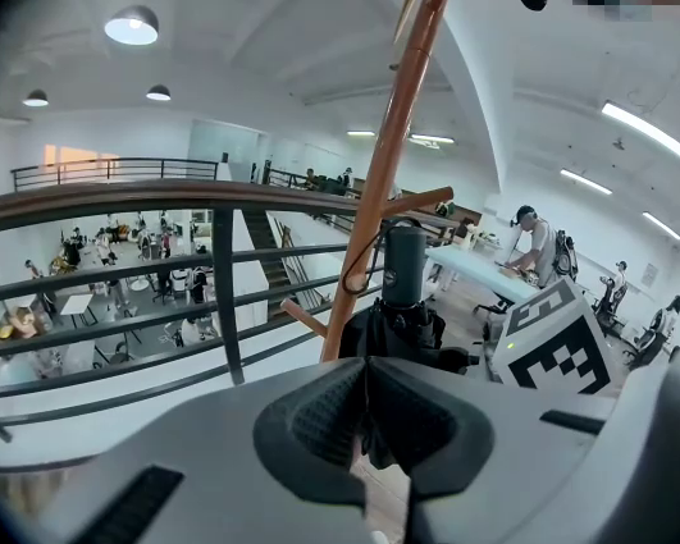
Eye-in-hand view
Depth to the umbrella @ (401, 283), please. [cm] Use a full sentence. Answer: The distance between the lens and the umbrella @ (401, 283) is 15 centimetres.
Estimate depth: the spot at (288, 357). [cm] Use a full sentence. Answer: The distance from the camera to the spot at (288, 357) is 107 centimetres.
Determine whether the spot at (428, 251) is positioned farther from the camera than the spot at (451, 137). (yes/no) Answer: no
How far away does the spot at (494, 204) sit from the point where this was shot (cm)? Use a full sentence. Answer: Seen from the camera, the spot at (494, 204) lies at a depth of 478 centimetres.
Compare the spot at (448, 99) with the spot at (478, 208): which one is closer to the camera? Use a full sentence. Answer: Checking the spot at (448, 99) against the spot at (478, 208), the one with less depth is the spot at (448, 99).
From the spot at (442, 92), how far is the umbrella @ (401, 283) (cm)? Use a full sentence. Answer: The segment joining the spot at (442, 92) and the umbrella @ (401, 283) has a length of 562 centimetres.
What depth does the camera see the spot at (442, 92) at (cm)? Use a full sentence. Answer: The camera's distance to the spot at (442, 92) comes out to 310 centimetres.
